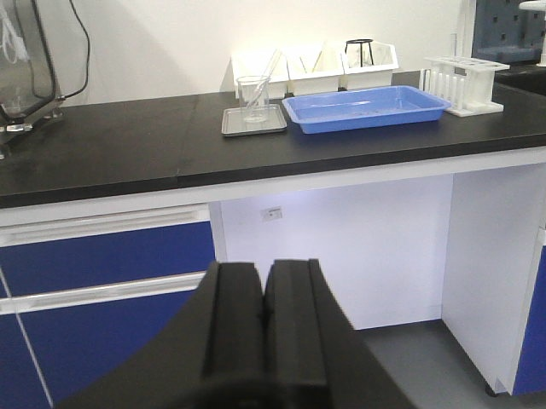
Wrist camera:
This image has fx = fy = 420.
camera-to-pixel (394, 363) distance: 4.1 ft
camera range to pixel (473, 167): 2.5 ft
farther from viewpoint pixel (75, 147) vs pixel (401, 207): Pixel (401, 207)
